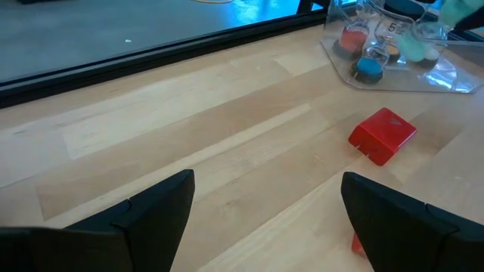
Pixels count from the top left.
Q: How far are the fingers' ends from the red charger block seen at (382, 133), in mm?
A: ~202 mm
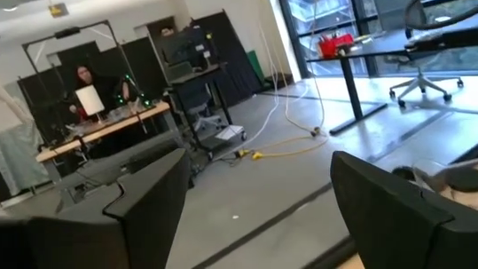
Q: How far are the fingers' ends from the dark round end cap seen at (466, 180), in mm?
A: ~391 mm
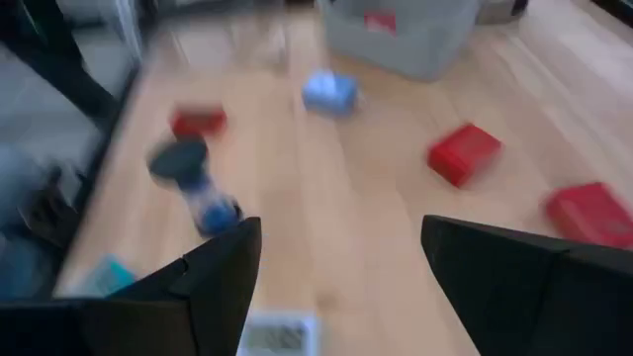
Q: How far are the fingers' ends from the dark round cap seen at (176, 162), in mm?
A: ~181 mm
